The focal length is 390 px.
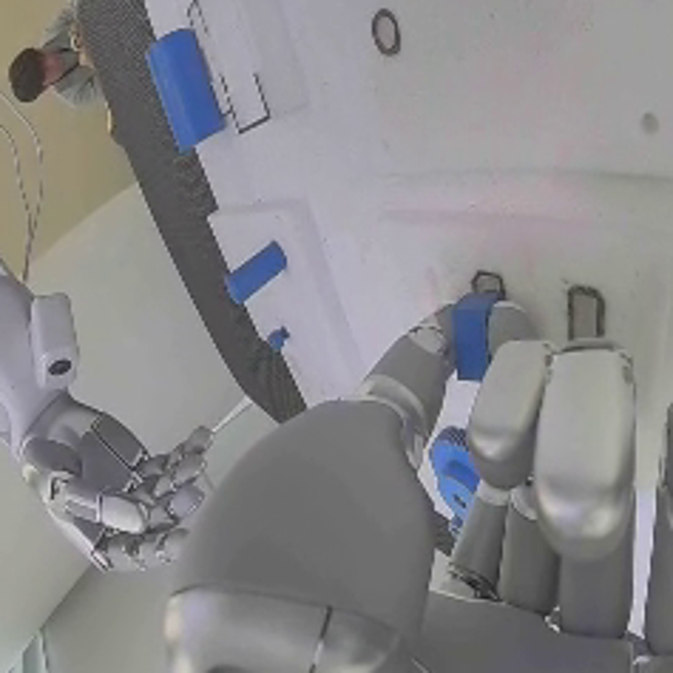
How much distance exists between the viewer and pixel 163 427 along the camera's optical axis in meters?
1.43

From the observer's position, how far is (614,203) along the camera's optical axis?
79mm

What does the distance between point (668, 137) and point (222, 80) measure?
19.5 centimetres

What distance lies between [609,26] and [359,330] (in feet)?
0.58

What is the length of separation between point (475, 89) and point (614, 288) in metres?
0.06

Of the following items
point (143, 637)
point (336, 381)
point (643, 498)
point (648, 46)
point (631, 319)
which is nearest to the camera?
point (648, 46)

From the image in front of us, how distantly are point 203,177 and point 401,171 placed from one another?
0.871 feet

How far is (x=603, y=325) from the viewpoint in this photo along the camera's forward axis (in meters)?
0.10

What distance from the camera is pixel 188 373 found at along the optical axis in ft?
4.75

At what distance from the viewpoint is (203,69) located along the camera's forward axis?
21.8 centimetres

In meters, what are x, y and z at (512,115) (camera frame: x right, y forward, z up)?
(0.045, 0.091, 0.049)

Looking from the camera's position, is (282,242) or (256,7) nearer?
(256,7)

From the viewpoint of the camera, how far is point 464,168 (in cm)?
11.3

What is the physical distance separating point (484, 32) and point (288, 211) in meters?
0.14

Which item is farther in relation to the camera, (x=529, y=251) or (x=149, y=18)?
(x=149, y=18)

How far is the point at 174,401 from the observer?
1439 mm

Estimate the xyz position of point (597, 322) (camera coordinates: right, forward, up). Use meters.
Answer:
(0.075, 0.096, 0.005)

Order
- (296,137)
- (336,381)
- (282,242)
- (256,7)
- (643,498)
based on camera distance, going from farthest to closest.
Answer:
(336,381), (282,242), (296,137), (256,7), (643,498)

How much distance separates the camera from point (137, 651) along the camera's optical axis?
1021 mm

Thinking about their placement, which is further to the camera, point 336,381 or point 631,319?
point 336,381

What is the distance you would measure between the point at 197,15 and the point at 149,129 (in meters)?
0.27

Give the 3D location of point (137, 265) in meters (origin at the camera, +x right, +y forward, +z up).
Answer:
(-0.676, 1.251, 0.195)

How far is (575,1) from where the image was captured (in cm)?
6.4
